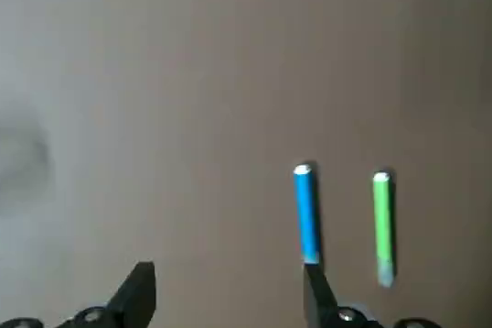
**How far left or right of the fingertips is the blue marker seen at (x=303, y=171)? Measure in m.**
Right 0.060 m.

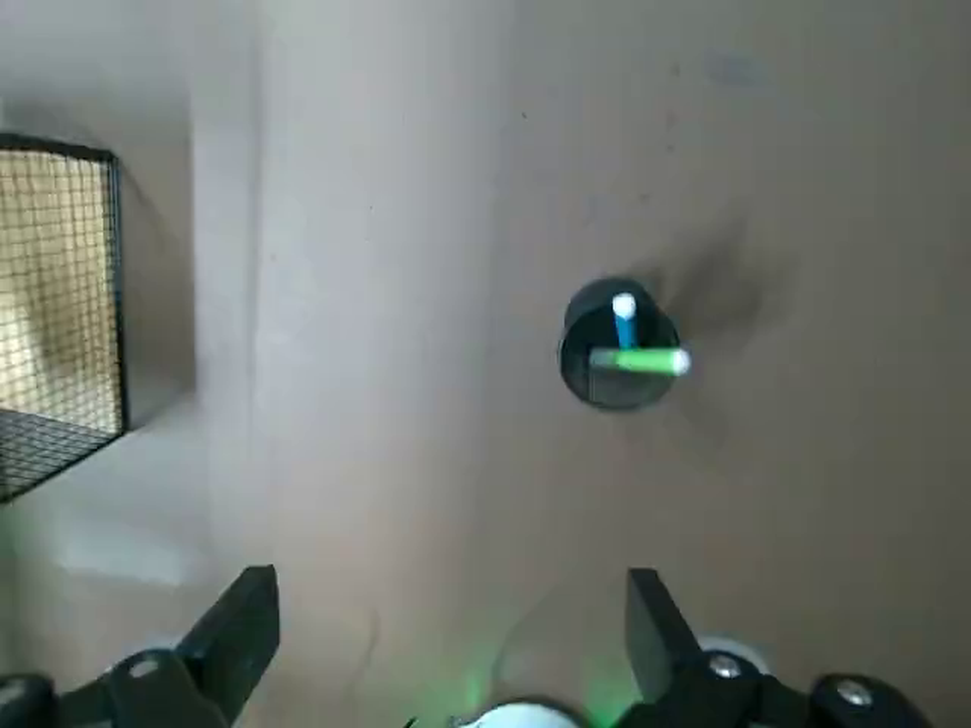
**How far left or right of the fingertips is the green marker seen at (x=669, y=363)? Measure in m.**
Right 0.138 m.

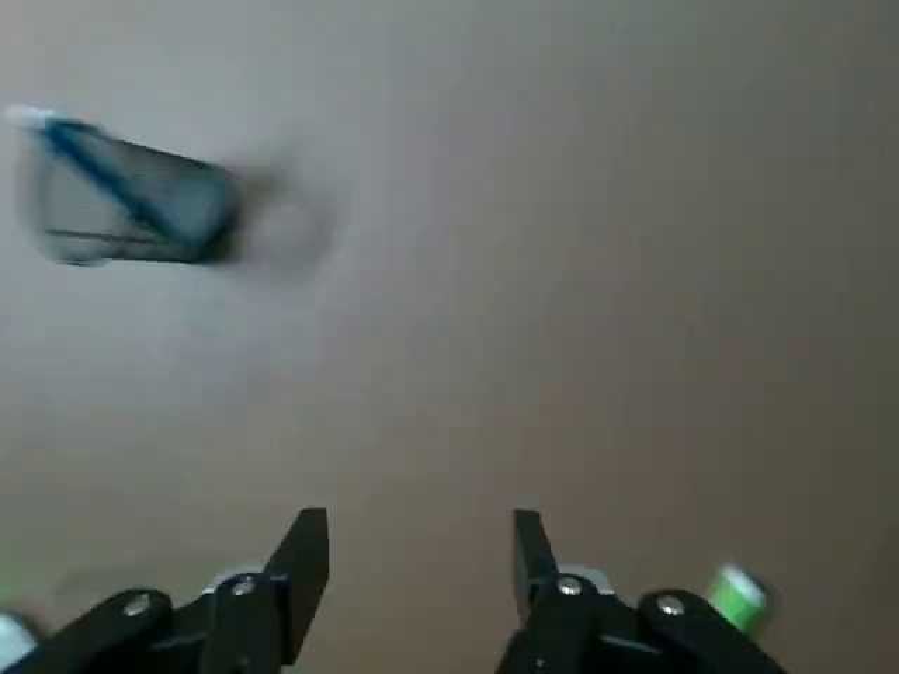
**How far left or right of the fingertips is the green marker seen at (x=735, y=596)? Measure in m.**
Right 0.175 m.

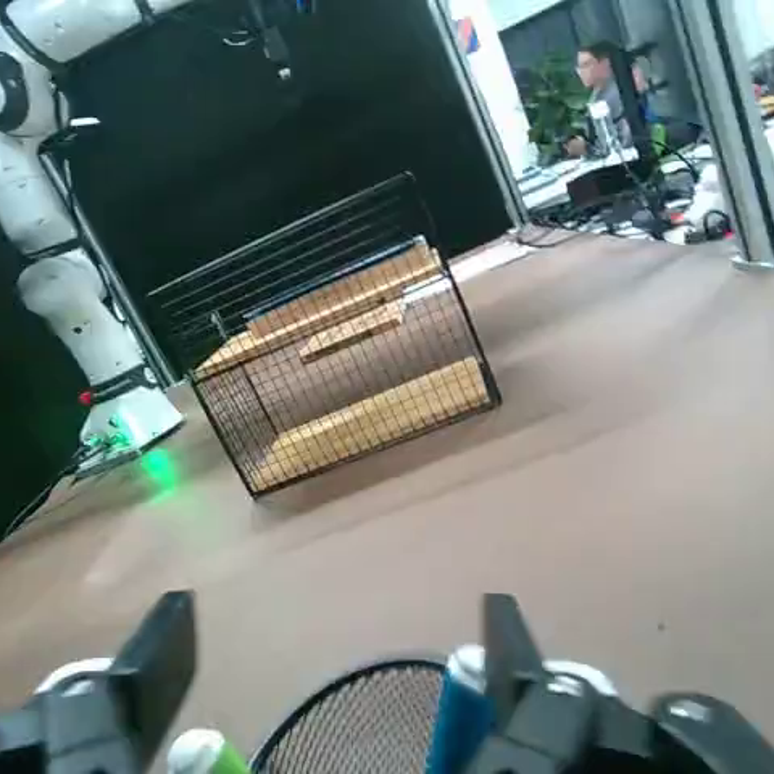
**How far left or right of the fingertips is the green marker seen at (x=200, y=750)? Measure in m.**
Left 0.043 m.

